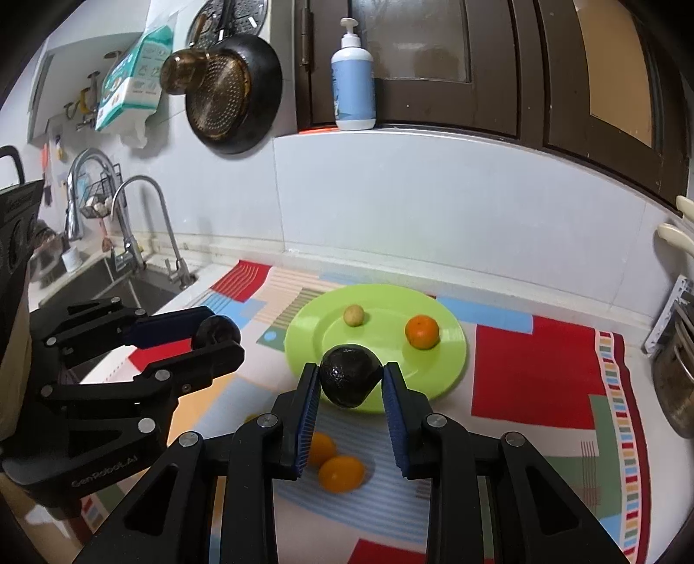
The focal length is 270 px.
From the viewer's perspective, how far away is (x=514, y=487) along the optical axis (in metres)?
0.044

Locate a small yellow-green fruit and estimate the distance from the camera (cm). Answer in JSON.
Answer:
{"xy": [354, 315], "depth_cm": 34.1}

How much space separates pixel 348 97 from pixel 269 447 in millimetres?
392

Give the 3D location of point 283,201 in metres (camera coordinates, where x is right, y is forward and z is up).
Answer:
(-0.114, 0.417, 0.162)

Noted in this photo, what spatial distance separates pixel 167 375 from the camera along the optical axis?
8.8cm

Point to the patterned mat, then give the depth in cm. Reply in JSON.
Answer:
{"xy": [538, 369], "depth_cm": 27.1}

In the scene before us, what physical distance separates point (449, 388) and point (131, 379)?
0.411m

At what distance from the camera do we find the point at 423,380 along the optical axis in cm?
26.7

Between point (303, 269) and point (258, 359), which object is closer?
point (258, 359)

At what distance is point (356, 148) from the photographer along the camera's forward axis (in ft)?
1.071

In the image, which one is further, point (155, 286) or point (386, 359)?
point (155, 286)

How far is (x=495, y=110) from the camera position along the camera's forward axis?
10.74 inches

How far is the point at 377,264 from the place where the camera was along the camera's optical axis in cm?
41.3

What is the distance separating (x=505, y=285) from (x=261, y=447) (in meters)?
0.383

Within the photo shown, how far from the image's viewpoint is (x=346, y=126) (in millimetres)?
321

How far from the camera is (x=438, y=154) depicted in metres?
0.292

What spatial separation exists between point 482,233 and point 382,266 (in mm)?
160

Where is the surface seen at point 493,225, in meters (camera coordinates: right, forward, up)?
(0.192, 0.315, 0.099)

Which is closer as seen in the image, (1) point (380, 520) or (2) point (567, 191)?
(1) point (380, 520)
